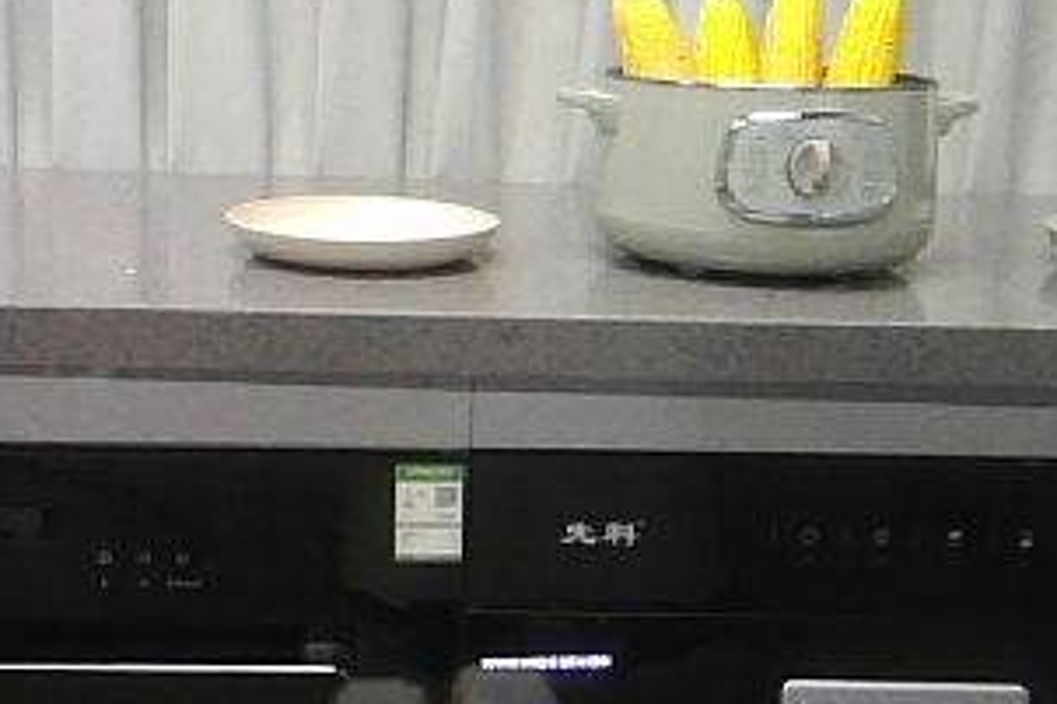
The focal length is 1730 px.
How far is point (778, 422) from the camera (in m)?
1.091
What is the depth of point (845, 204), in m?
1.138
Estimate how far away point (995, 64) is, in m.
1.655
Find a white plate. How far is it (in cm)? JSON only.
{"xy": [428, 236], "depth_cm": 116.1}
